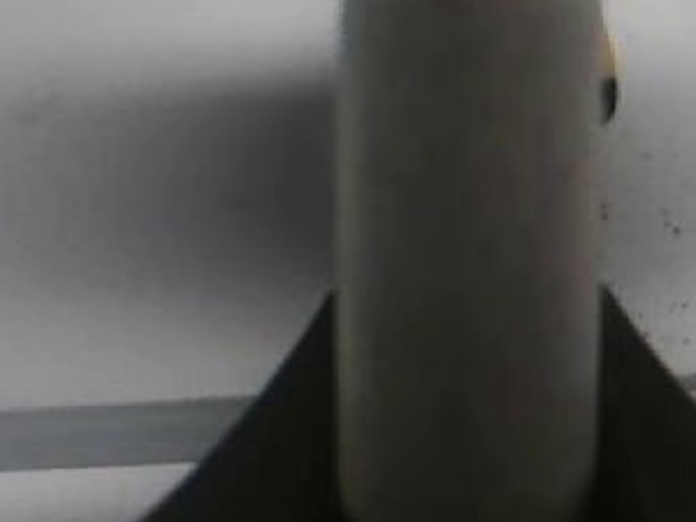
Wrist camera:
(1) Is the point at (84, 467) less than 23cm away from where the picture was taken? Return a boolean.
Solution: true
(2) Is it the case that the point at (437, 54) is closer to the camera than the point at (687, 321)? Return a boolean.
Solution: true
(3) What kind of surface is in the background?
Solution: A pale, whitish-grey surface
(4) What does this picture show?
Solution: A blurry grey, column-like object up close blocks the middle of the view, with a pale surface behind it.
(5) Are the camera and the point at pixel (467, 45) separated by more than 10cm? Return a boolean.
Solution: false
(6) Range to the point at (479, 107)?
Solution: 7.7cm
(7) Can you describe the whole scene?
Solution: A large, out-of-focus grey shape runs from top to bottom through the middle of the view, with dark, slanted shapes on either side of it near the bottom. Behind it is a pale surface with a grey stripe, a soft shadow on the left and small dark specks on the right. A bit of something yellow and black peeks out from behind the grey shape at the upper right.
